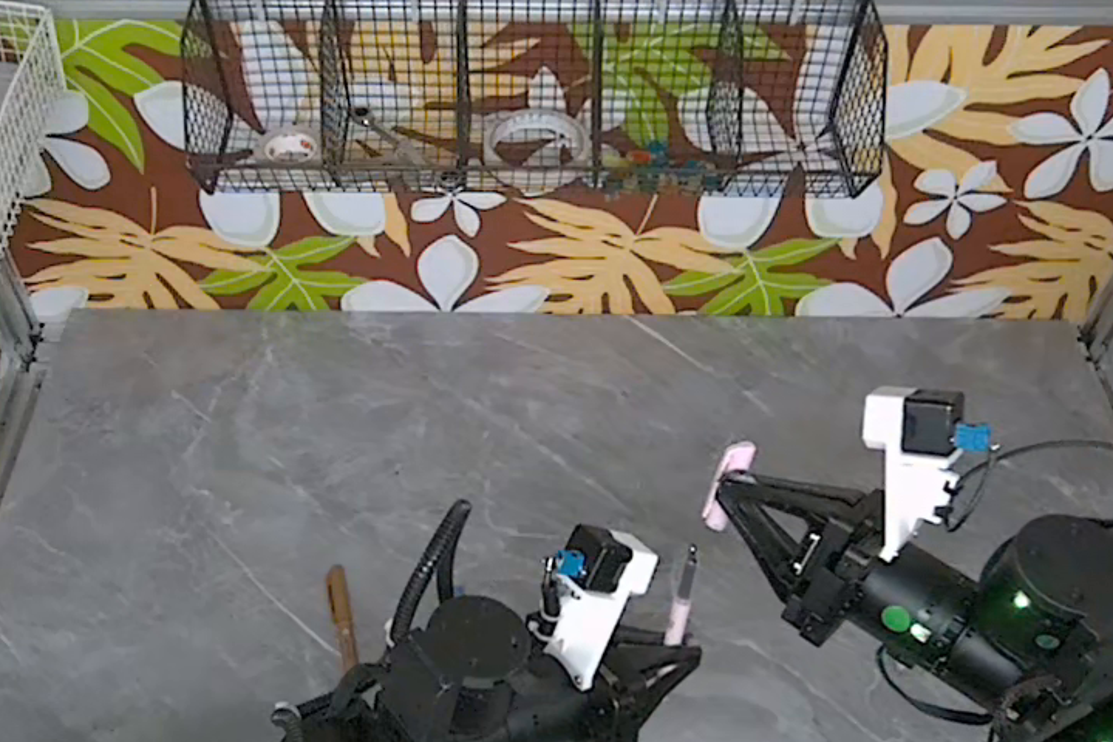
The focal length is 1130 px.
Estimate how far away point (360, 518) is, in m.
1.081
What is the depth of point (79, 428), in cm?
115.0
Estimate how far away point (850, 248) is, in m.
1.192
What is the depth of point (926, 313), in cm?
125.0
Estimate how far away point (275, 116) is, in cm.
102.1
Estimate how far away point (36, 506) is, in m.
1.098
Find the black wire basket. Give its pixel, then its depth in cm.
(337, 65), 98.4 cm
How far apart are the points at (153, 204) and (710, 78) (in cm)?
56.2
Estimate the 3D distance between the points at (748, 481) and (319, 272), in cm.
66.6
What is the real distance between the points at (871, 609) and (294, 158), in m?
0.619
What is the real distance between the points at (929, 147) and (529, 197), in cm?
38.9
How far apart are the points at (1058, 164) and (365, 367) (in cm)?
72.4
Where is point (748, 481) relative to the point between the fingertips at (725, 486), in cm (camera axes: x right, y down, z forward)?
1.3, -0.3, -0.5
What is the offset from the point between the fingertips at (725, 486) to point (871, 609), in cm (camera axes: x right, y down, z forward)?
6.8, 6.6, -6.3
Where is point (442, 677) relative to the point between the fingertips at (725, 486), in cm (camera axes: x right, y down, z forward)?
-16.6, 9.4, -11.0
